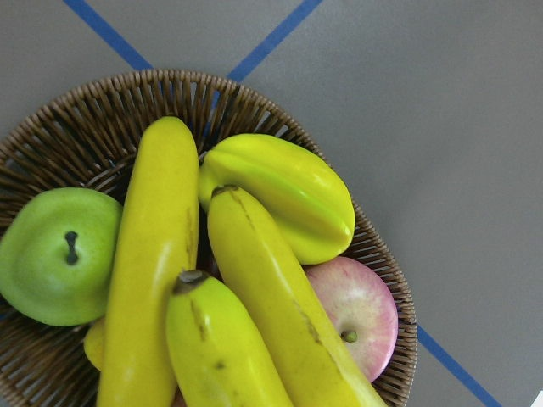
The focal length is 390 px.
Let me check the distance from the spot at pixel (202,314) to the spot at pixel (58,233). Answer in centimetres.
Straight line: 8.5 centimetres.
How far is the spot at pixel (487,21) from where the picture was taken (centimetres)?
Looks like 33.7 centimetres.
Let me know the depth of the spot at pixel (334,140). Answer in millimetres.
Around 299 millimetres.
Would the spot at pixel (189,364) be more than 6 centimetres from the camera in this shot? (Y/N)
Y.
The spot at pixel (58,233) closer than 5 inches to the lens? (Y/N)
N.
